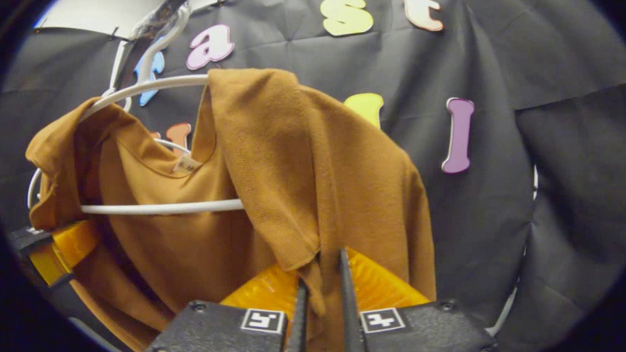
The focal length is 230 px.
Is point (406, 107) or is point (392, 251) the farther one from the camera?
point (406, 107)
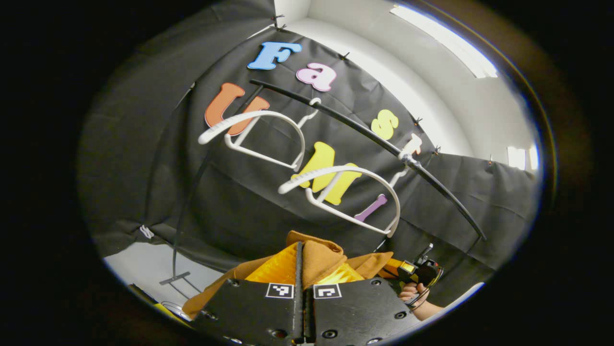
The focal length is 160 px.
Is point (265, 170) or is point (417, 171) the farther one from the camera?
point (265, 170)
